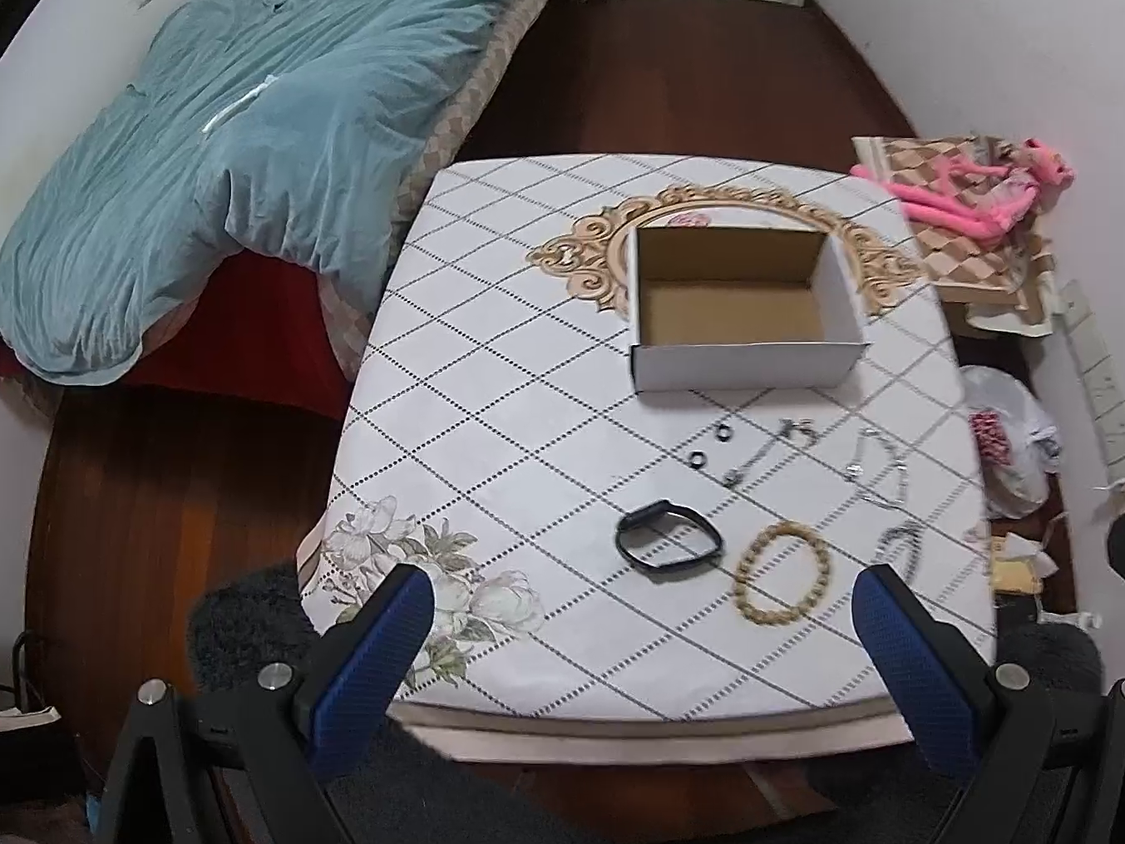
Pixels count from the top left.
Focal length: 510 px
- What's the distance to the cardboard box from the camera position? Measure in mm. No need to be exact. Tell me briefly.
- Somewhere near 452 millimeters.
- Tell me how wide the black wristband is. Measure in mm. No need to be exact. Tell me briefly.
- roughly 70 millimeters
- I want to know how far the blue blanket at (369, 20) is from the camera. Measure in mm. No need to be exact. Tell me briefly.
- Close to 549 millimeters.
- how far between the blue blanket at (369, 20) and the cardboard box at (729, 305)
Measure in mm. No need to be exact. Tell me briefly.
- Looks like 759 millimeters.
